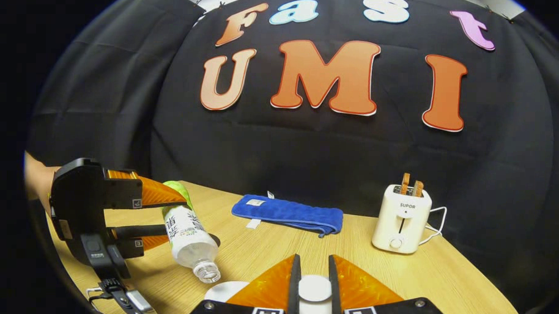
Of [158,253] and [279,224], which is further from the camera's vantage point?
[279,224]

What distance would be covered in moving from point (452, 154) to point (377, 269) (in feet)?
1.353

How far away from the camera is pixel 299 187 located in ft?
2.040

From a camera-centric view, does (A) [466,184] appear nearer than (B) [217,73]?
Yes

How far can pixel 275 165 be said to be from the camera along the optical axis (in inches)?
25.38

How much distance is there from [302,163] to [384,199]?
0.961 ft

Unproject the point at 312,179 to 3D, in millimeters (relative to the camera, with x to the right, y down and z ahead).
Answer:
(103, 81, 598)

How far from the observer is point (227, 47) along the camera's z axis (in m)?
0.736

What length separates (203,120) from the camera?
76.3 cm

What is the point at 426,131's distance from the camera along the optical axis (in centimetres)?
42.1

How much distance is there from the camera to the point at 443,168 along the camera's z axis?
405mm

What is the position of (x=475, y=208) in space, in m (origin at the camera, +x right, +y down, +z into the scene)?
(0.576, 0.164, 0.338)

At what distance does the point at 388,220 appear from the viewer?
1.114 ft

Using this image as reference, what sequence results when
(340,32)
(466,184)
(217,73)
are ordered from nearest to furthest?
1. (466,184)
2. (340,32)
3. (217,73)

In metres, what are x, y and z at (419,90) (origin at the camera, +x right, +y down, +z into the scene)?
(0.383, -0.227, 0.419)

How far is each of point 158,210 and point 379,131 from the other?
71.3 cm

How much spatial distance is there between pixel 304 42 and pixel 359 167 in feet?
1.728

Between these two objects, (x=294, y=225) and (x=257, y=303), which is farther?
(x=294, y=225)

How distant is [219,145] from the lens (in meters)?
0.732

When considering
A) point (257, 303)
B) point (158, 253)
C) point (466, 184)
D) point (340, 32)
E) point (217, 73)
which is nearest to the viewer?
point (257, 303)

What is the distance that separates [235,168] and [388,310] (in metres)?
0.696

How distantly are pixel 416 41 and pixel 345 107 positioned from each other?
0.379 meters

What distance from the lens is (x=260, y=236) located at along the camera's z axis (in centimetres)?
42.8
